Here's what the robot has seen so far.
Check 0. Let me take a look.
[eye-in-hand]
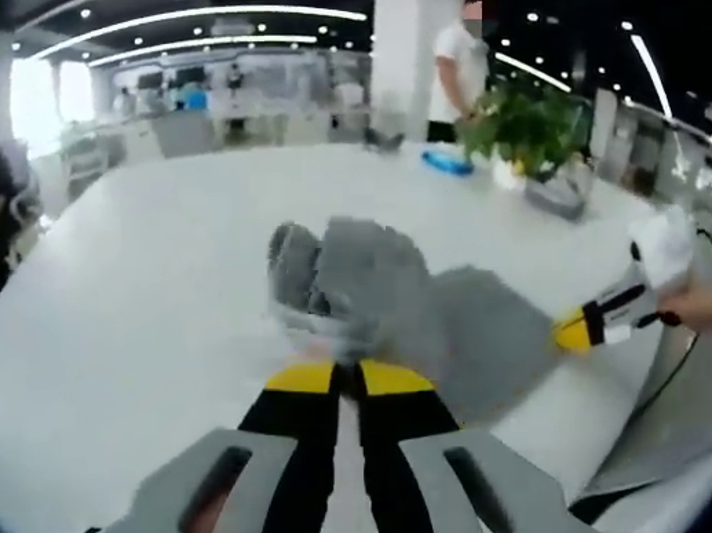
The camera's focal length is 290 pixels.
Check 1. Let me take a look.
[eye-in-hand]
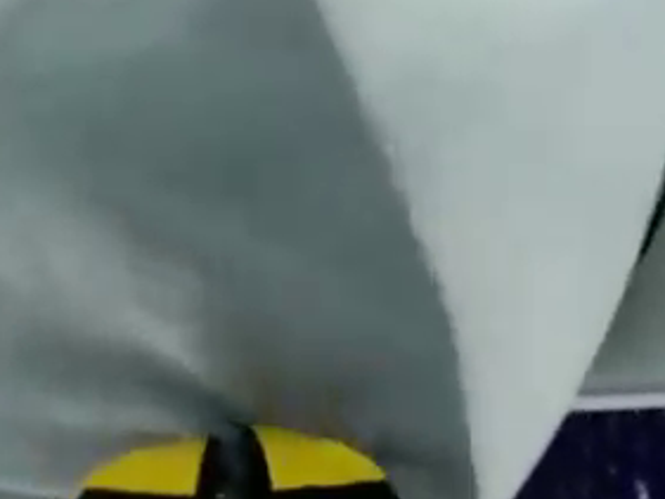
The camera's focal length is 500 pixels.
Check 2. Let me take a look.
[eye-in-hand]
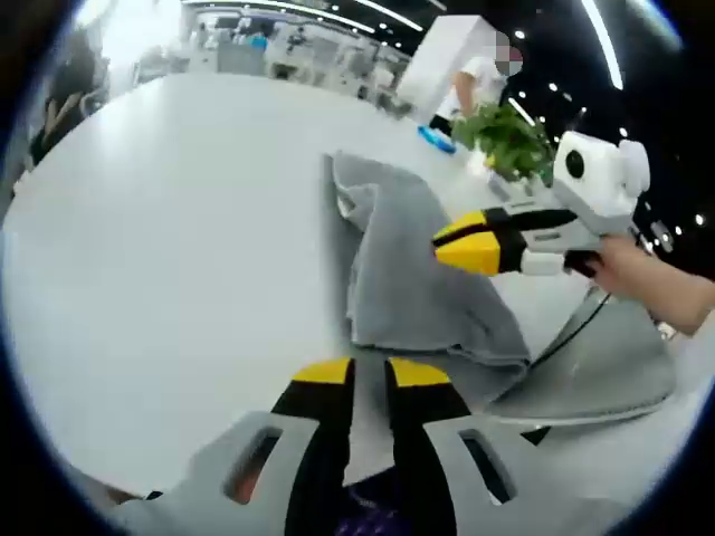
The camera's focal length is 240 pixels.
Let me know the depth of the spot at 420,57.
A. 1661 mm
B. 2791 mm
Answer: B
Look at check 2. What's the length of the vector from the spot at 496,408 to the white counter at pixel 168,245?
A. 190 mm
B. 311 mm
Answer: B
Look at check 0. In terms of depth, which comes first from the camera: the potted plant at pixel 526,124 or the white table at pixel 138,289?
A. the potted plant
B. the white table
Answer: B
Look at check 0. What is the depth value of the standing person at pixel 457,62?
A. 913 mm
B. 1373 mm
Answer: B
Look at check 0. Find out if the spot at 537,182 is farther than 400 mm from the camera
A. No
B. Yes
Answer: B
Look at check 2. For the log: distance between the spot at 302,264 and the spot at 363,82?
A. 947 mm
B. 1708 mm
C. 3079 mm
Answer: C
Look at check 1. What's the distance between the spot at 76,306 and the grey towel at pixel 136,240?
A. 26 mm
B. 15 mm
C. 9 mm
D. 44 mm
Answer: A
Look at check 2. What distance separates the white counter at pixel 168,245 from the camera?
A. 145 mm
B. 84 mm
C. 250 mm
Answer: A
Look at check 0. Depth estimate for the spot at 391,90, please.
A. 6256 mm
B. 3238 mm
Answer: B
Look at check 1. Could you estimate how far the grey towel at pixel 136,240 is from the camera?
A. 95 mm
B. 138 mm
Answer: B
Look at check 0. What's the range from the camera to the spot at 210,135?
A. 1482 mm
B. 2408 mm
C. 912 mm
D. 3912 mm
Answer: A
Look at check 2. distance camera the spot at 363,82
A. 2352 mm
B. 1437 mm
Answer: A
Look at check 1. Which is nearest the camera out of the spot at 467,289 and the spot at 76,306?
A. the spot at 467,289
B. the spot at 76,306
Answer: B
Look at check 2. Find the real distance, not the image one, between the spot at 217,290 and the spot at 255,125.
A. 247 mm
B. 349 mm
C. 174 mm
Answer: B
